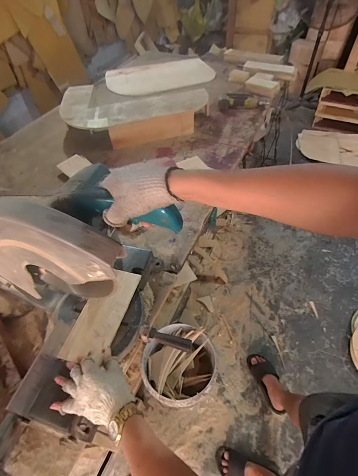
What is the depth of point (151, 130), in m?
1.15
